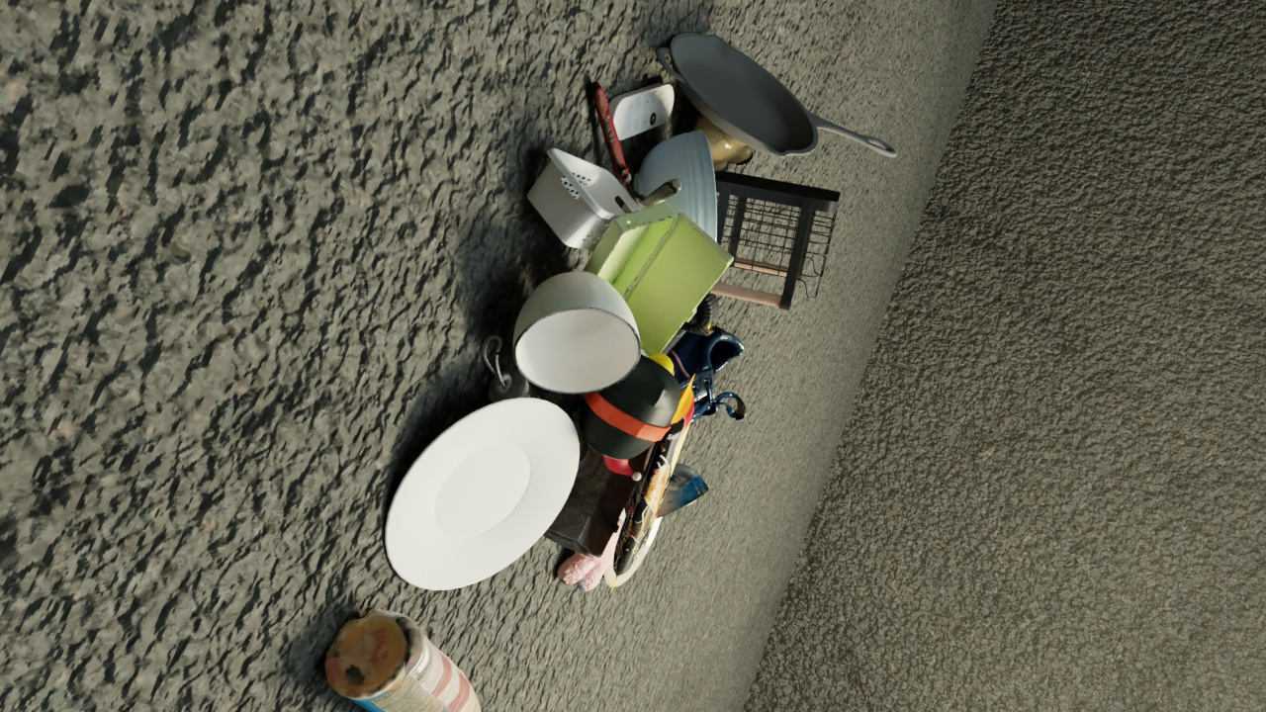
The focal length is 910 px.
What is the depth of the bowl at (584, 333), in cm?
82.6
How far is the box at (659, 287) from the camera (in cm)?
87.5
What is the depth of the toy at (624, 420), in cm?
89.6
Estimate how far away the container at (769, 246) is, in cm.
115.1
